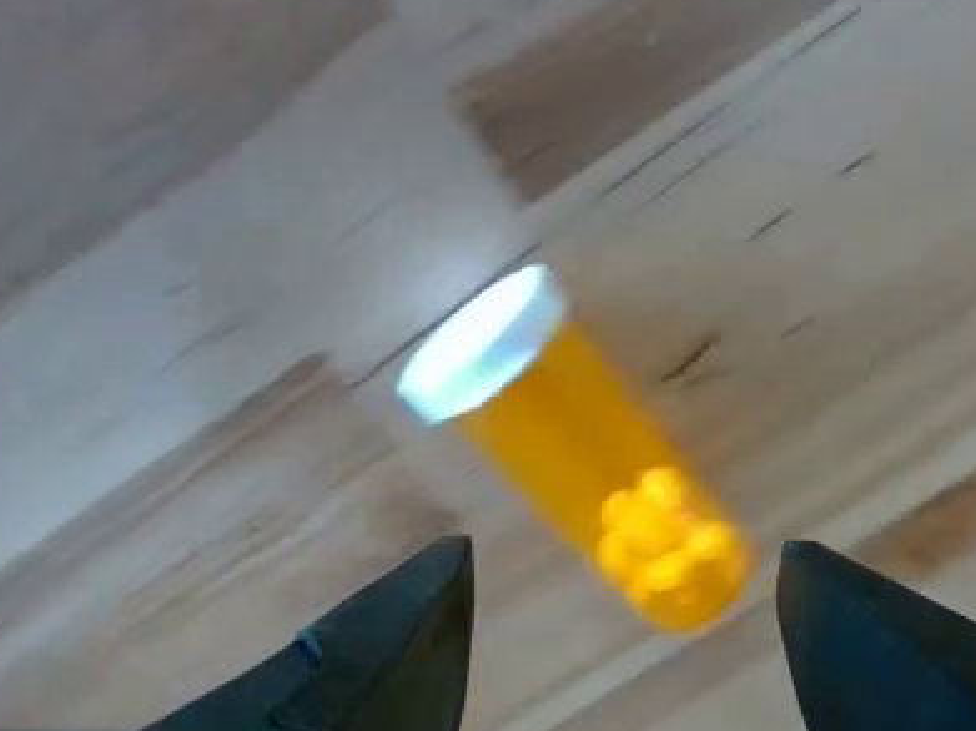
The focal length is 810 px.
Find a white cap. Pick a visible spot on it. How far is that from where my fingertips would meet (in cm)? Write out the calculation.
Where the fingertips would meet: pixel (642, 579), depth ≈ 11.0 cm
White cap: pixel (483, 345), depth ≈ 12.6 cm
Ahead = object depth - fingertip depth = 12.6 - 11.0 = 1.6 cm
Right of the fingertips ≈ -2.3 cm
Down from the fingertips ≈ -3.3 cm
Straight-line distance = sqrt(ahead^2 + right^2 + down^2) = sqrt(1.6^2 + (-2.3)^2 + (-3.3)^2) = 4.3 cm
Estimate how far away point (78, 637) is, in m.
0.149
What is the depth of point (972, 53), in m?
0.129
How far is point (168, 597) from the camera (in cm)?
14.7
